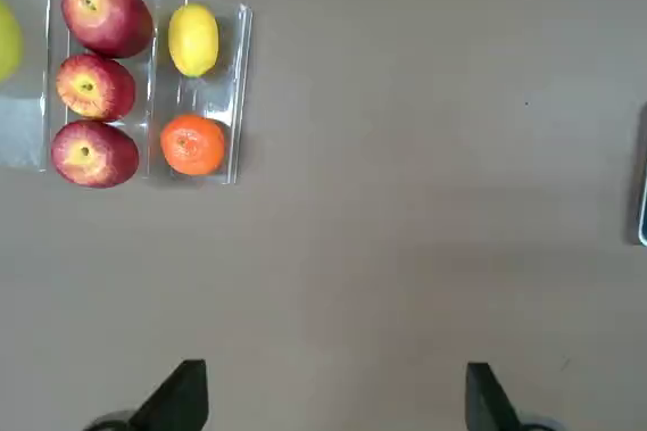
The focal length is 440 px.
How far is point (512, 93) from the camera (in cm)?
60.3
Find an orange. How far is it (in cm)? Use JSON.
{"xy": [192, 144], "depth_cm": 52.4}
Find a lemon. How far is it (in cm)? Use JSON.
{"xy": [192, 39], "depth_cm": 50.1}
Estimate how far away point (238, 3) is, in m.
0.58
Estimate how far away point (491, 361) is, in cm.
67.2
